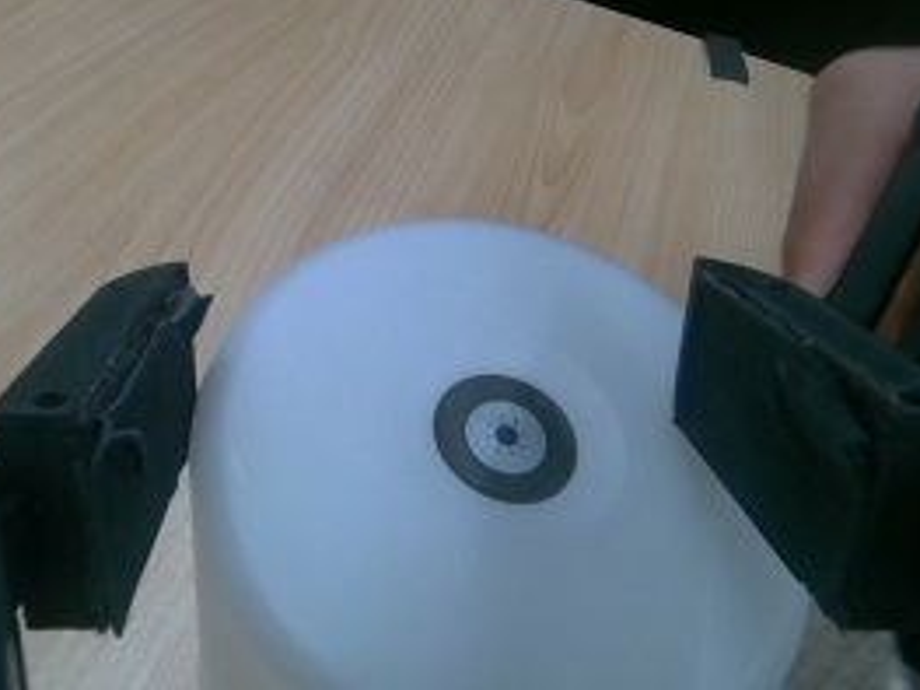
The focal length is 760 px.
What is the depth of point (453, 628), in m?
0.071
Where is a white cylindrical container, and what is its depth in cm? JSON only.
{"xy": [473, 527], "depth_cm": 7.8}
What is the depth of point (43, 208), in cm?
27.9
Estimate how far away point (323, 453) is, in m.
0.081
